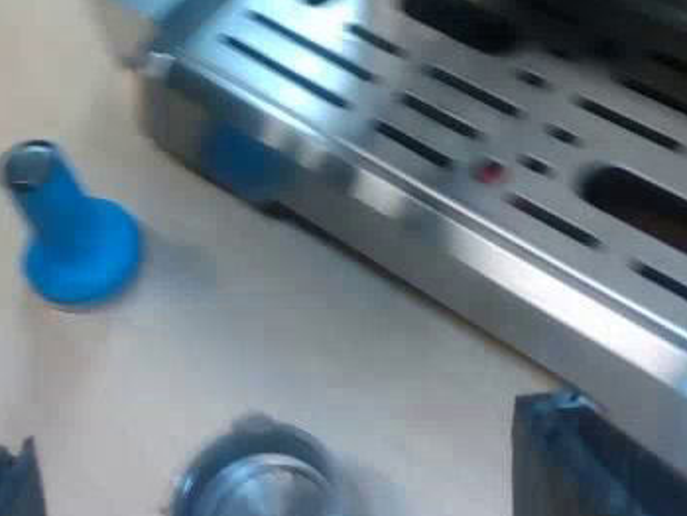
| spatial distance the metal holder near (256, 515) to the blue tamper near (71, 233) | 0.137 m |
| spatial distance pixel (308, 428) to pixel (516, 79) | 0.149 m |
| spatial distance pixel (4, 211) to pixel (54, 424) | 0.111 m |
